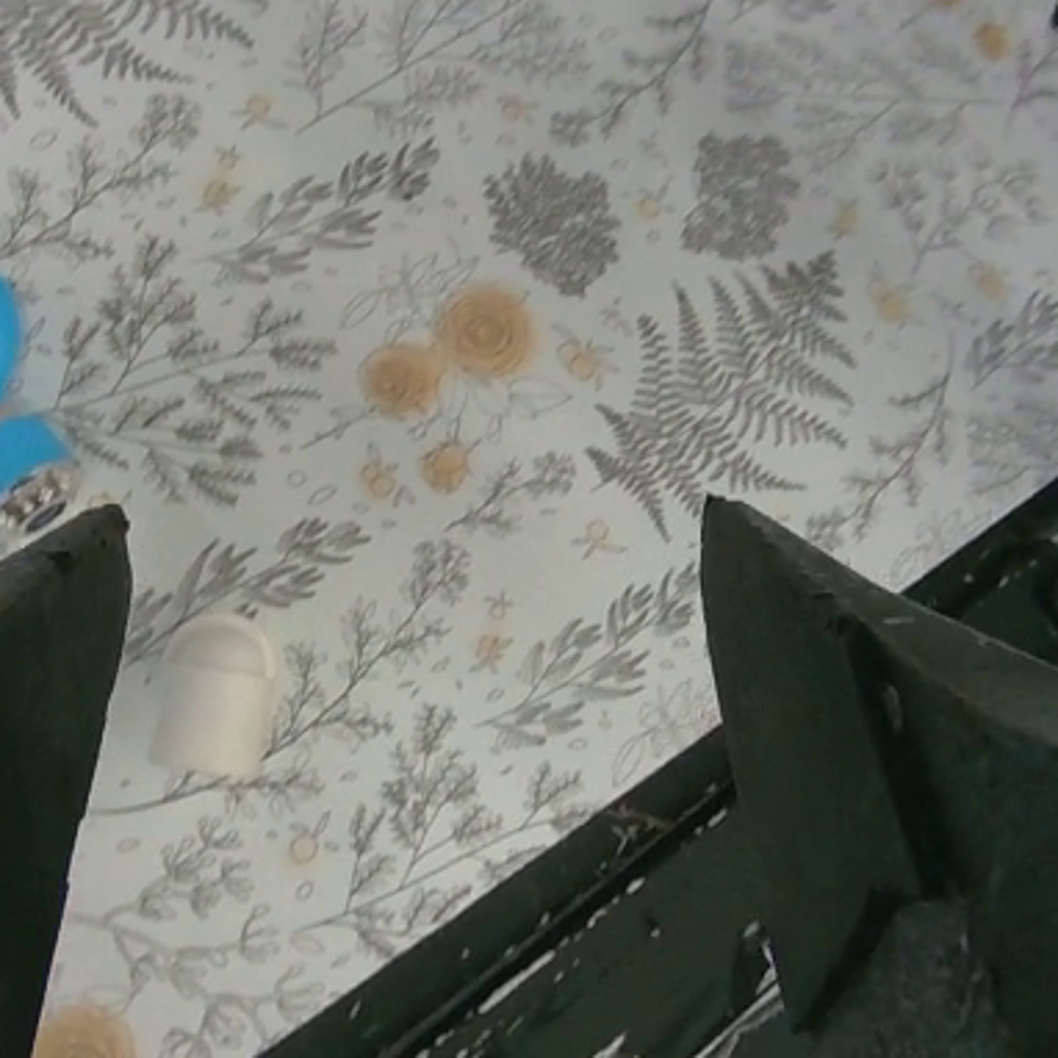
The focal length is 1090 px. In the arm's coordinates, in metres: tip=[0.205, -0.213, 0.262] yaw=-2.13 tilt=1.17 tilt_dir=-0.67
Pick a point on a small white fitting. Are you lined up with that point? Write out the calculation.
Small white fitting: pixel (214, 693)
Where the gripper would land, going straight down: (253, 642)
Offset right in the image ≈ -0.013 m
Offset up in the image ≈ -0.017 m
Image right, in the arm's axes = (cos(yaw), sin(yaw)) = (cos(-2.13), sin(-2.13)) = (-0.531, -0.848)
Image up, in the arm's axes = (-sin(yaw), cos(yaw)) = (0.848, -0.531)
Move = offset right · image right + offset up · image up = -0.013 · (-0.531, -0.848) + (-0.017) · (0.848, -0.531) = (-0.008, 0.020) m
Goal = tip + move = (0.205, -0.213) + (-0.008, 0.020) = (0.197, -0.193) m
Length of the move = √((-0.008)² + 0.020²) = 0.022 m
Lined up (within 0.02 m)? 0.022 ≥ 0.02, so no
